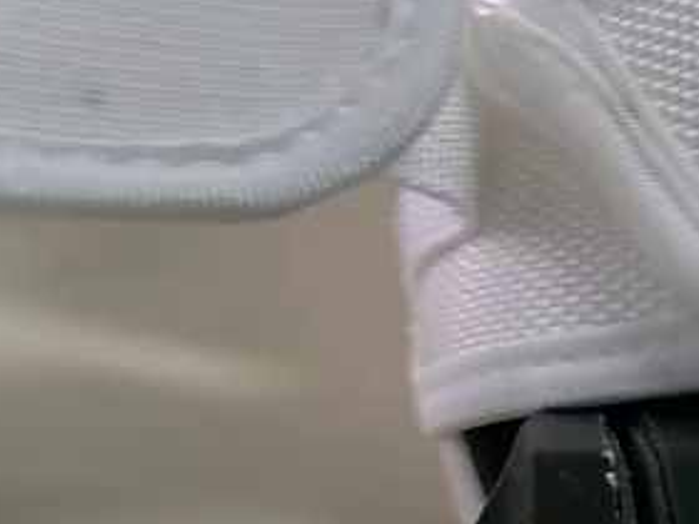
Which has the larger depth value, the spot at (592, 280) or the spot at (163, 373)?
Seen from the camera, of the spot at (592, 280) and the spot at (163, 373) the further one is the spot at (163, 373).

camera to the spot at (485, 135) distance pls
Measured from the camera, the spot at (485, 135) is 92 millimetres away.

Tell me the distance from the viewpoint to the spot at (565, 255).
The estimated depth of the spot at (565, 255) from the camera is 87 millimetres.

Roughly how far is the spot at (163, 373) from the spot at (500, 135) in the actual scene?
Between the spot at (163, 373) and the spot at (500, 135), the distance is 71 millimetres.

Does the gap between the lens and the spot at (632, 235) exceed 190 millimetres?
no

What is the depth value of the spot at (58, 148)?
The scene depth at the spot at (58, 148) is 78 millimetres.

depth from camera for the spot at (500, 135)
The distance between the lens and the spot at (500, 135) is 91 millimetres.

